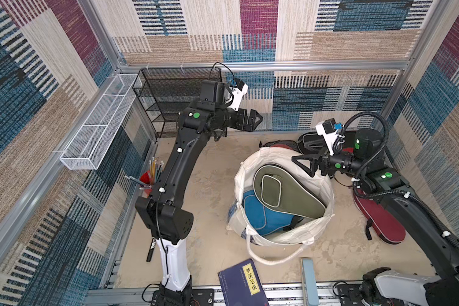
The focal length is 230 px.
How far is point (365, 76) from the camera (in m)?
1.03
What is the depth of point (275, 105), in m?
1.15
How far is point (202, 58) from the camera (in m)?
0.95
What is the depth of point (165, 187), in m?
0.50
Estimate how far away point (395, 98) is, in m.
1.08
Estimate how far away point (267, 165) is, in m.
0.84
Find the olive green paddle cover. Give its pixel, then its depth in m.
(277, 190), 0.832 m
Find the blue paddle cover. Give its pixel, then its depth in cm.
(266, 221), 87.9 cm
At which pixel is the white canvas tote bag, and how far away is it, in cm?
(301, 169), 65.5 cm
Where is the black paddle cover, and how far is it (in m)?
(310, 143), 0.722 m
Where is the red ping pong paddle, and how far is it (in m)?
(276, 145), 1.152 m
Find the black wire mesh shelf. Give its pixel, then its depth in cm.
(167, 91), 107.5 cm
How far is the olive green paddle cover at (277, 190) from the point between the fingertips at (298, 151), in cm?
19.5
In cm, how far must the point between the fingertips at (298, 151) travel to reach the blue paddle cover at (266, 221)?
32.9
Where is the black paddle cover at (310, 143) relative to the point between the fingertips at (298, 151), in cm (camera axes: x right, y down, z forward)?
4.2, -2.5, 1.8
